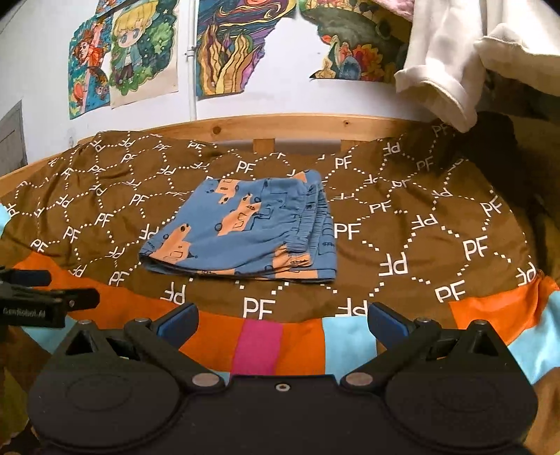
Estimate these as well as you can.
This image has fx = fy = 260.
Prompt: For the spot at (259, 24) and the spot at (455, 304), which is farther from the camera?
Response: It would be the spot at (259, 24).

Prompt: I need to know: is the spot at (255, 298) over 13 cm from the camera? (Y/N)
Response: Y.

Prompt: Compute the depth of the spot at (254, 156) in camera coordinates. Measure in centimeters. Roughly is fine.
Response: Somewhere near 51 cm.

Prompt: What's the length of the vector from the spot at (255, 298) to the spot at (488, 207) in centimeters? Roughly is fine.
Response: Somewhere around 30 cm.

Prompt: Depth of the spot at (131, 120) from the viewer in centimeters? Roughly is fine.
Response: About 62 cm.

